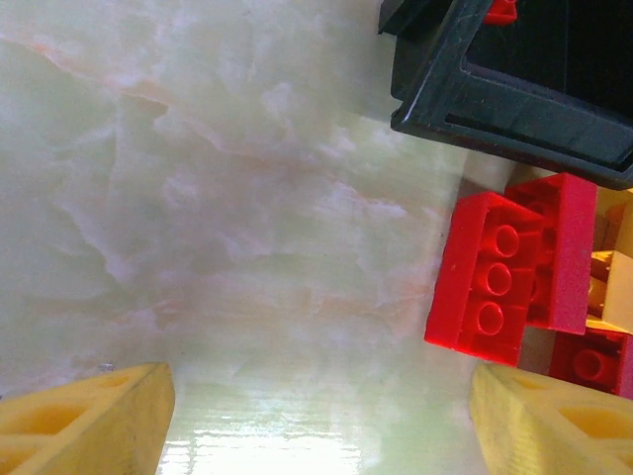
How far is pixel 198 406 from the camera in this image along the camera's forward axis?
13.4 cm

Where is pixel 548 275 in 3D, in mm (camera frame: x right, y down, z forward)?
(93, 15, 155)

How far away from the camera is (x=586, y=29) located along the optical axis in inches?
7.63

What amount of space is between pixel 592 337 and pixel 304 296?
13.5 cm

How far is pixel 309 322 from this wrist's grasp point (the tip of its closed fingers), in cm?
5.5

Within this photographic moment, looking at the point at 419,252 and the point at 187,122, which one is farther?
the point at 419,252

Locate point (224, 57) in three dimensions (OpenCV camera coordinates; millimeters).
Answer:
(-35, -68, 147)

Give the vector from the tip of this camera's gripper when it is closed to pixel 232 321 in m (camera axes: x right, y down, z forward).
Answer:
(-0.031, 0.001, 0.045)

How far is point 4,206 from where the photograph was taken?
4.74 inches

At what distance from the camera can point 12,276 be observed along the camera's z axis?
0.120m

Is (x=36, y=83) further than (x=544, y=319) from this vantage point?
No

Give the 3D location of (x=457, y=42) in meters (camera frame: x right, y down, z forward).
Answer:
(0.043, -0.059, 0.116)

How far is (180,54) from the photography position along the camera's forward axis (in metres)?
0.142

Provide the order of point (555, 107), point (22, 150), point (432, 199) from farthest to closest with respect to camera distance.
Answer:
point (432, 199)
point (555, 107)
point (22, 150)

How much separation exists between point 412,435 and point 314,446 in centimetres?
4.3

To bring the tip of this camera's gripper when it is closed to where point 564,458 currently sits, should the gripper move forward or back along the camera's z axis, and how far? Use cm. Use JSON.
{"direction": "back", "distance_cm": 3.5}

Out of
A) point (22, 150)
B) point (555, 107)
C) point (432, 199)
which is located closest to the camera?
point (22, 150)

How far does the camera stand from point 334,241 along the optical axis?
15.6cm

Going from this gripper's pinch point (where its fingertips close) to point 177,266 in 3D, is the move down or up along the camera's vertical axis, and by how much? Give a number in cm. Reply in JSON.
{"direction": "up", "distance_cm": 1.9}

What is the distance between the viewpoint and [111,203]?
13.0 cm

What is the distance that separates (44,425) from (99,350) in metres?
0.059

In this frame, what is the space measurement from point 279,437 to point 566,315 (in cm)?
12.0

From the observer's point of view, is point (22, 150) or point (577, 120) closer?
point (22, 150)

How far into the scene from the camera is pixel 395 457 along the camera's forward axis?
0.156 m

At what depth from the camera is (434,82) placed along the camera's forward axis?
0.126m

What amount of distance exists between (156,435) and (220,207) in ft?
0.258

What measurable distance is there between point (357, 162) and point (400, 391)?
0.096m
